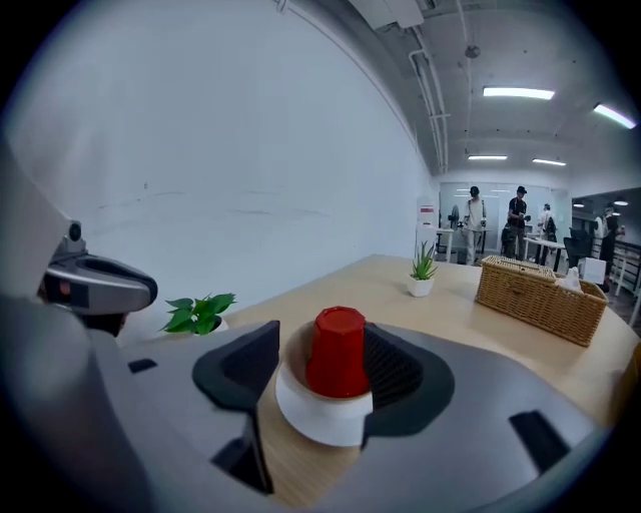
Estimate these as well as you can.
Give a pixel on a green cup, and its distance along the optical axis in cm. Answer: This photo doesn't show any green cup.
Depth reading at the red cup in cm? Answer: 12 centimeters
